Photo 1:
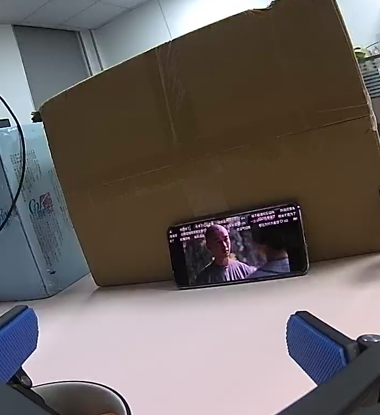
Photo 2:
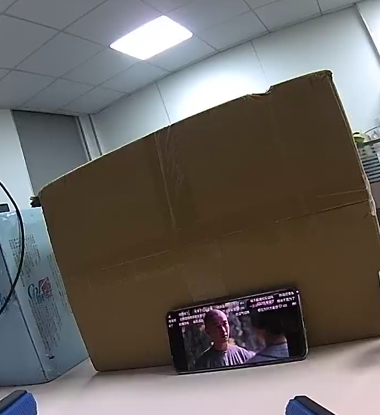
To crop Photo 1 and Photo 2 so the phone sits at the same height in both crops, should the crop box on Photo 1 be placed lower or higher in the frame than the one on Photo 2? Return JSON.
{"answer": "higher"}
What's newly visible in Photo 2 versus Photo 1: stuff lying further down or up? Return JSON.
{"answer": "up"}
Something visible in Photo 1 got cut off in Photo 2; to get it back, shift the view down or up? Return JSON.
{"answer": "down"}
